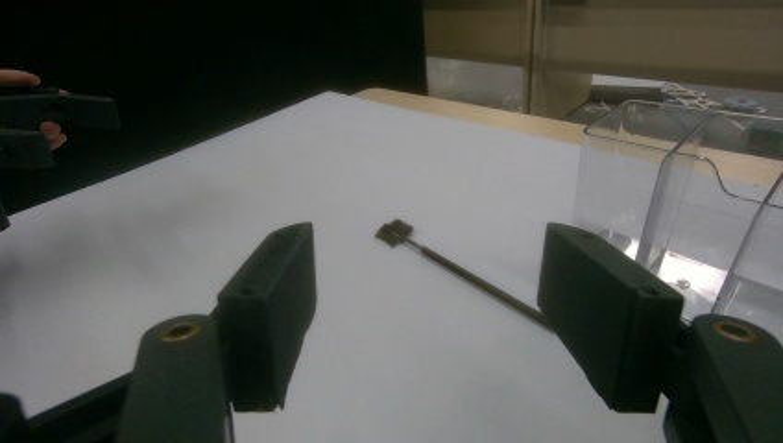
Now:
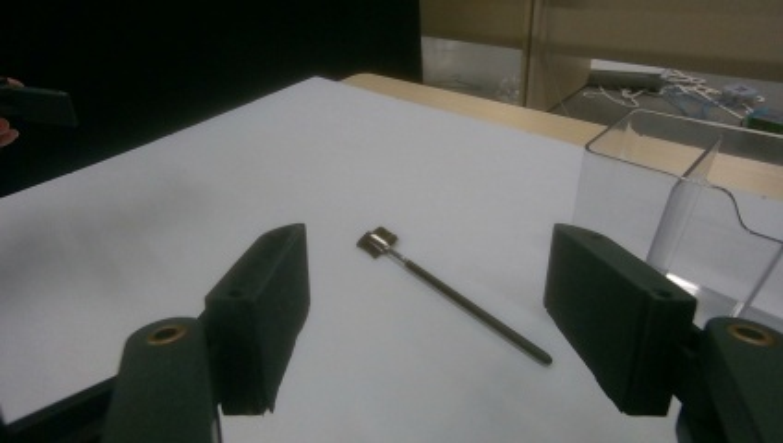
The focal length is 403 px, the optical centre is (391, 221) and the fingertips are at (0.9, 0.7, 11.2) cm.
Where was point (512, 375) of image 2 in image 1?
[525, 349]
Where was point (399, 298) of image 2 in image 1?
[416, 280]
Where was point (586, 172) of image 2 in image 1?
[584, 163]
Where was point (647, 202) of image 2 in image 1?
[640, 189]
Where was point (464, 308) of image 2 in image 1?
[479, 287]
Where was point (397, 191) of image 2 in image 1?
[411, 188]
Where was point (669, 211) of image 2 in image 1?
[659, 187]
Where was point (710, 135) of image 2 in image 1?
[697, 117]
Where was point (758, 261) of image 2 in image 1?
[741, 227]
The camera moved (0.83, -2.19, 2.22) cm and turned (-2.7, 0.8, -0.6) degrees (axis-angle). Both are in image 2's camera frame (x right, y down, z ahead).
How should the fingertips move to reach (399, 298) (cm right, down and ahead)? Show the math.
In image 1: (416, 280)
Lens distortion: small
With the camera's turn undone = (416, 280) rotated by (2.7, -0.8, 0.6) degrees = (410, 261)
Disparity in y = 261 − 298 = -37 px
Pixels from centre = 261 − 221 = 40 px
Depth = (focal length × move down − pixels from centre × move ahead) / disparity = (403 × (-2.19) − 40 × 2.22) / (-37) = (-882.57 − 88.8) / (-37) = -971.37 / (-37) = 26.3 cm
Right of the camera = (x − centre x) × depth / focal length = (399 − 391) × 26.3 / 403 = 0.5 cm
Down from the camera = (y − centre y) × depth / focal length = (298 − 221) × 26.3 / 403 = 5.0 cm
From the fingertips = (right, down, depth) − fingertips = (0.5, 5.0, 26.3) − (0.9, 0.7, 11.2) = (-0.4, 4.3, 15.1) cm
Would the fingertips close on that exact spot? no
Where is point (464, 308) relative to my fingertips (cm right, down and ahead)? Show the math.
In image 1: (479, 287)
Lens distortion: small
With the camera's turn undone = (479, 287) rotated by (2.7, -0.8, 0.6) degrees = (472, 268)
Disparity in y = 268 − 308 = -40 px
Pixels from centre = 268 − 221 = 47 px
Depth = (focal length × move down − pixels from centre × move ahead) / disparity = (403 × (-2.19) − 47 × 2.22) / (-40) = (-882.57 − 104.34) / (-40) = -986.91 / (-40) = 24.7 cm
Right of the camera = (x − centre x) × depth / focal length = (464 − 391) × 24.7 / 403 = 4.5 cm
Down from the camera = (y − centre y) × depth / focal length = (308 − 221) × 24.7 / 403 = 5.3 cm
From the fingertips = (right, down, depth) − fingertips = (4.5, 5.3, 24.7) − (0.9, 0.7, 11.2) = (3.6, 4.6, 13.5) cm
Would the fingertips close on that exact spot? no
